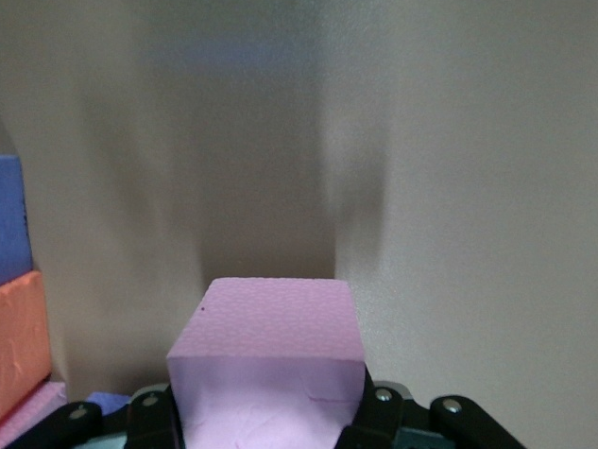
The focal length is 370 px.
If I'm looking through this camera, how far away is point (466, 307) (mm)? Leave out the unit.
195
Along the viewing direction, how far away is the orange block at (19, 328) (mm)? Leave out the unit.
180
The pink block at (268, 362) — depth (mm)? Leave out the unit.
106
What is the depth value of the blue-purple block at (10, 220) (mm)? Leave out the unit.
176
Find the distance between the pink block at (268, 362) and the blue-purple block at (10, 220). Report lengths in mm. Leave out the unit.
154
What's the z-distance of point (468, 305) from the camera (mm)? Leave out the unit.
194
